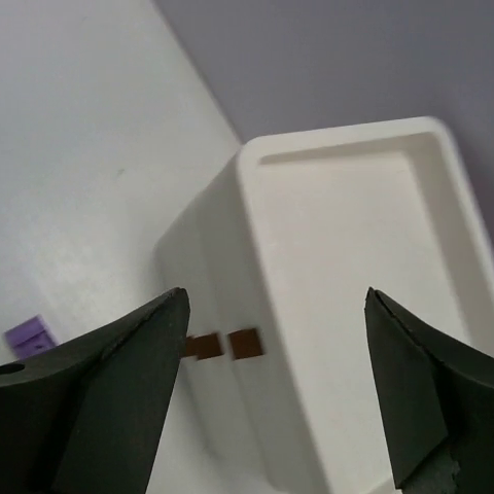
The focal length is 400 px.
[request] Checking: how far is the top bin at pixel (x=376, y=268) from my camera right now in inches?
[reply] 12.6
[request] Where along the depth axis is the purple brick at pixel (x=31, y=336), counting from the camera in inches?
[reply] 14.9
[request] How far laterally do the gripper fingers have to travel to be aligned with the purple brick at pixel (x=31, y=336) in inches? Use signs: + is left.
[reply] 9.6
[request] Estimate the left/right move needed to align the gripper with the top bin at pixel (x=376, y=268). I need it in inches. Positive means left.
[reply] -2.8
